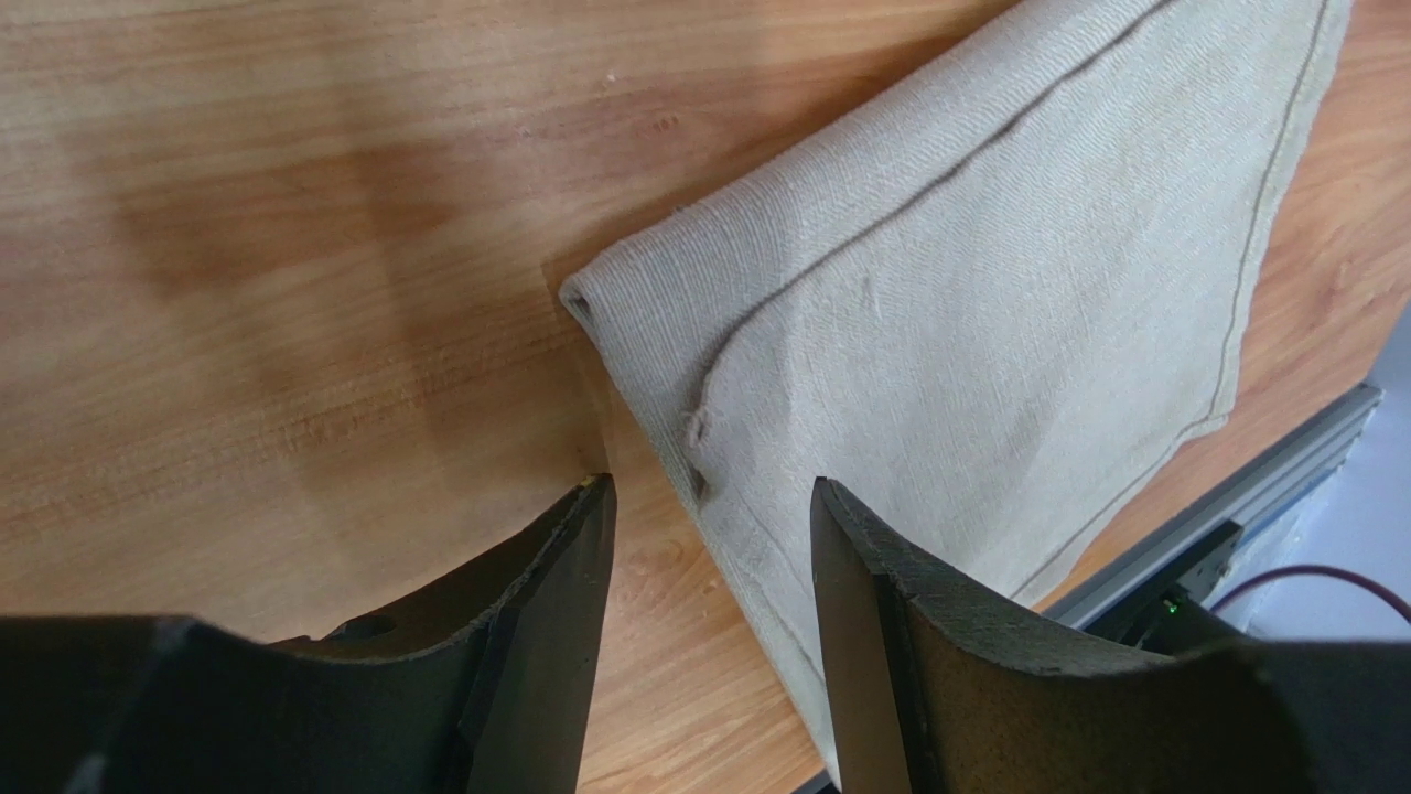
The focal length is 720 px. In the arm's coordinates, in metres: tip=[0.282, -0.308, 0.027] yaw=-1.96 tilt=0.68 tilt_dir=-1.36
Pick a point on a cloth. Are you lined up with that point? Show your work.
Cloth: at (933, 321)
Going straight down, the gripper lands at: (681, 466)
Error right in the picture ≈ 0.077 m
Error up in the picture ≈ 0.018 m
Picture right, in the arm's axes = (cos(yaw), sin(yaw)) = (cos(-1.96), sin(-1.96)) = (-0.379, -0.925)
Picture up, in the arm's axes = (-sin(yaw), cos(yaw)) = (0.925, -0.379)
Move = error right × picture right + error up × picture up = 0.077 × (-0.379, -0.925) + 0.018 × (0.925, -0.379) = (-0.013, -0.078) m
New position = tip + move = (0.282, -0.308) + (-0.013, -0.078) = (0.269, -0.386) m
Length of the move = √((-0.013)² + (-0.078)²) = 0.079 m
Lined up (within 0.02 m)? 0.079 ≥ 0.02, so no
